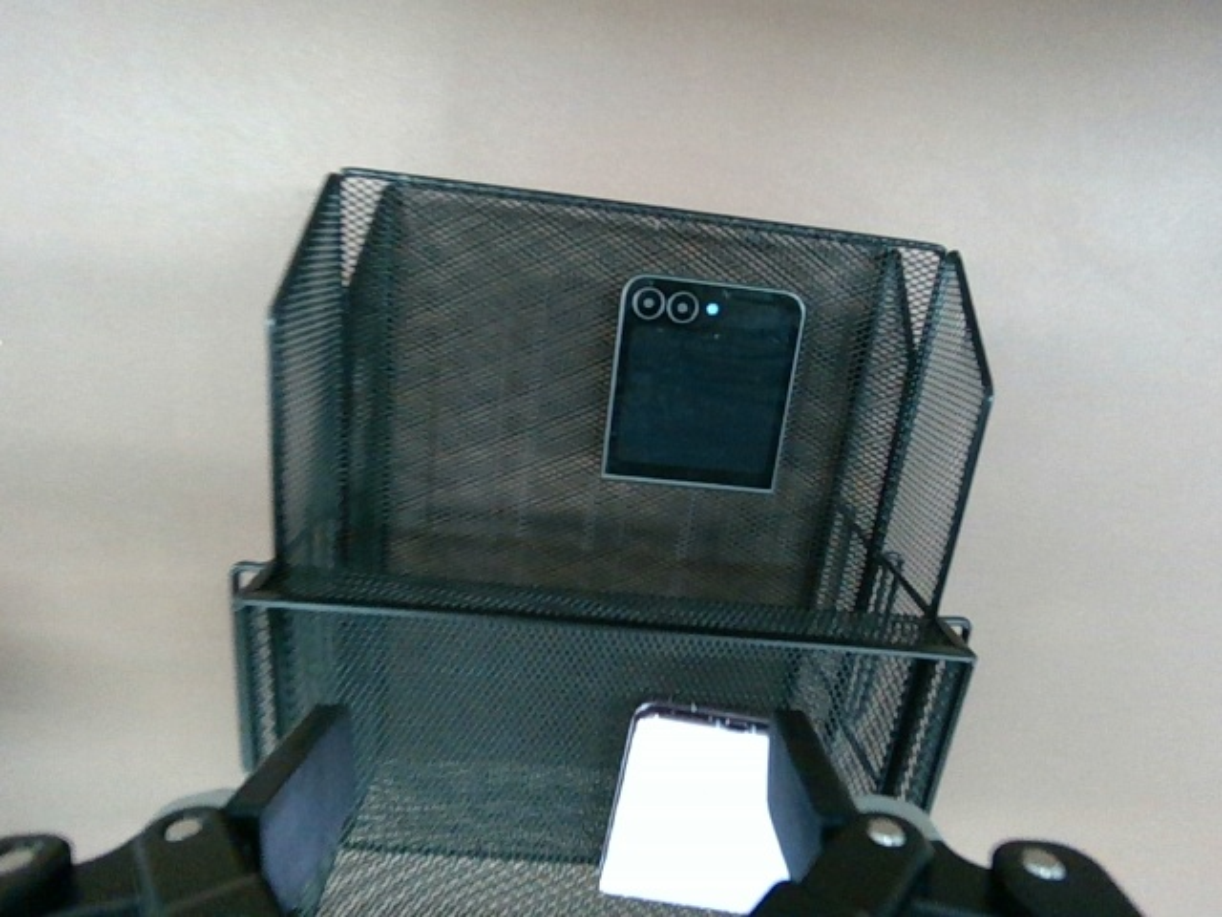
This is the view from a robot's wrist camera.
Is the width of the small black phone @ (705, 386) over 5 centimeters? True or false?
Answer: True
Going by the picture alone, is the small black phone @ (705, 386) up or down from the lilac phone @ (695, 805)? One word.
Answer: Up
